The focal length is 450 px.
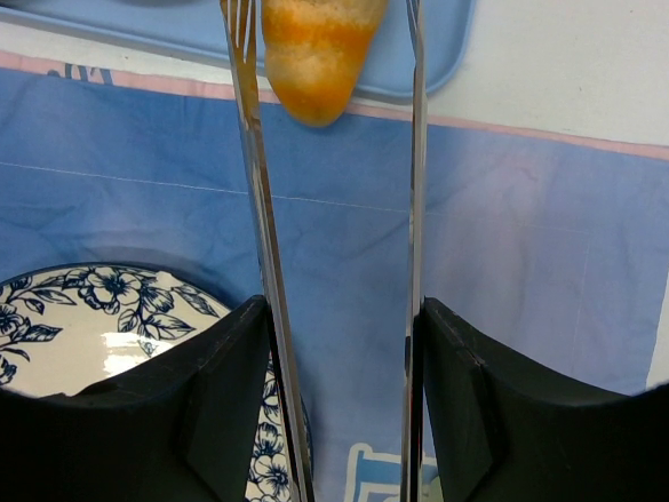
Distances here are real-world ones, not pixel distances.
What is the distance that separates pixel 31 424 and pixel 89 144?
0.228 m

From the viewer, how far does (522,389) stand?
0.070 metres

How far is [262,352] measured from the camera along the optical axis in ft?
0.444

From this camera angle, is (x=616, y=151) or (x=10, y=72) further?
(x=616, y=151)

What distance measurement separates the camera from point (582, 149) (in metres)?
0.251

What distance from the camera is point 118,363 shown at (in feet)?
0.803

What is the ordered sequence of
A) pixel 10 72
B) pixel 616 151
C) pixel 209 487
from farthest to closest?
1. pixel 616 151
2. pixel 10 72
3. pixel 209 487

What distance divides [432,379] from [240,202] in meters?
0.157

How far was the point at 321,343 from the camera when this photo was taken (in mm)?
254

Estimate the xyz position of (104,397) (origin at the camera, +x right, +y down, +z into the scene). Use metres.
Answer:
(-0.034, 0.022, 0.068)

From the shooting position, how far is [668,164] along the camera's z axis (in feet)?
0.834

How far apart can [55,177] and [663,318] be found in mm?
355

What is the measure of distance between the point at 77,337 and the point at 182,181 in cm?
10.1

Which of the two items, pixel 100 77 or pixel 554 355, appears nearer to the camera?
pixel 100 77

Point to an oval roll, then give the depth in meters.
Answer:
[318,33], 0.194 meters

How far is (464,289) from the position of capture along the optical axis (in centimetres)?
25.6

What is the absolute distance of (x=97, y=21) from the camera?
230mm

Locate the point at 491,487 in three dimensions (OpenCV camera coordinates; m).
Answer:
(0.025, 0.038, 0.072)
